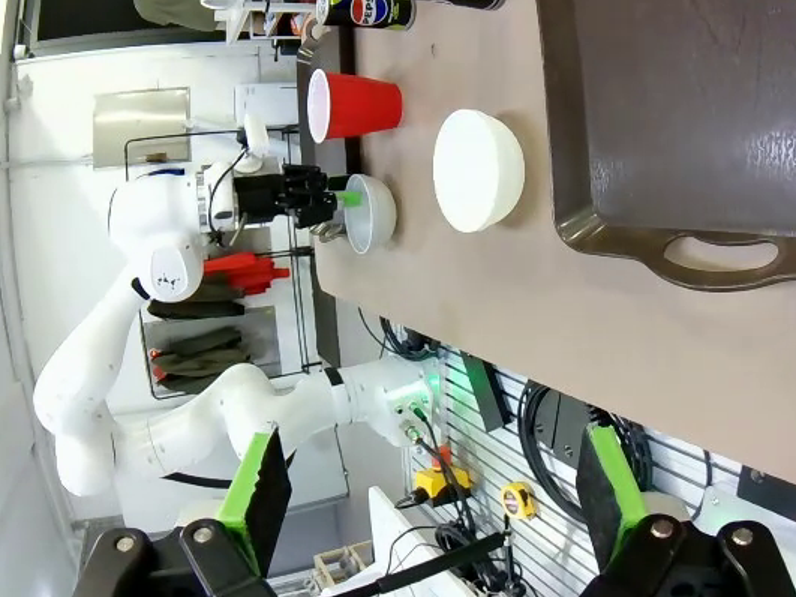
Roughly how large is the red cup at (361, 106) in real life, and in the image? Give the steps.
True span ~ 12.5 cm
Edge pixels: (308, 106), (402, 106)
Span in the image = 402 - 308 = 94 px
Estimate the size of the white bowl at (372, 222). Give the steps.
True span ~ 10.3 cm
Edge pixels: (371, 177), (371, 251)
Span in the image = 251 - 177 = 74 px
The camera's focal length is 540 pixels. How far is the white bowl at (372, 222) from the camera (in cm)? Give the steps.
Depth = focal length * true span / span in the image = 540 * 10.3 / 74 = 75.2 cm
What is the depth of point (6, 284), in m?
3.169
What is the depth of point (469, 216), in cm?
48.9
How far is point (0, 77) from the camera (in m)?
2.868
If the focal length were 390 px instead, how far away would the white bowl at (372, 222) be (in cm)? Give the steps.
Depth = focal length * true span / span in the image = 390 * 10.3 / 74 = 54.3 cm
